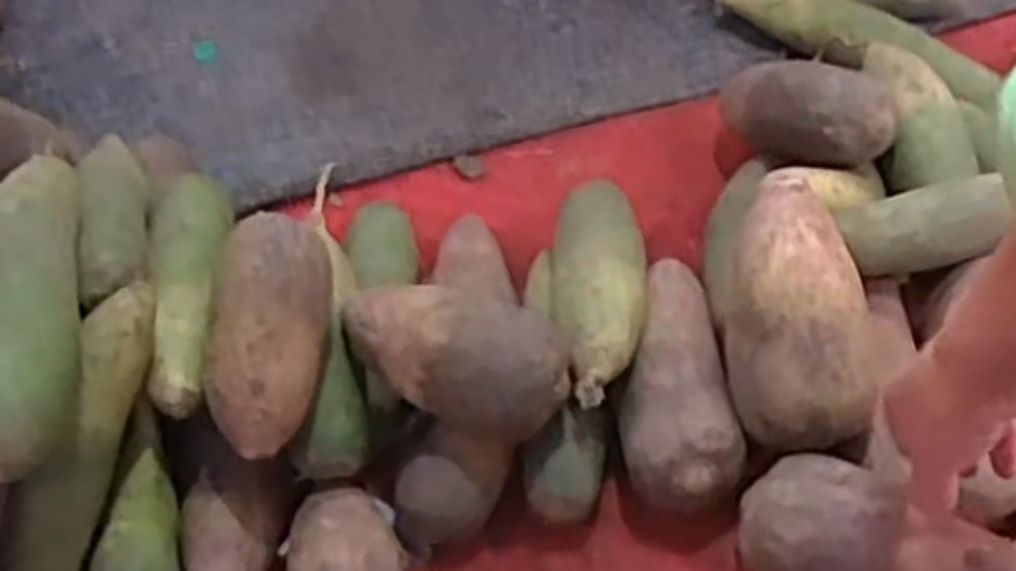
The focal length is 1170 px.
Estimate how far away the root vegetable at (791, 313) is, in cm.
68.1
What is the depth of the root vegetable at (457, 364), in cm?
66.2
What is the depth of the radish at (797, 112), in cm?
78.7
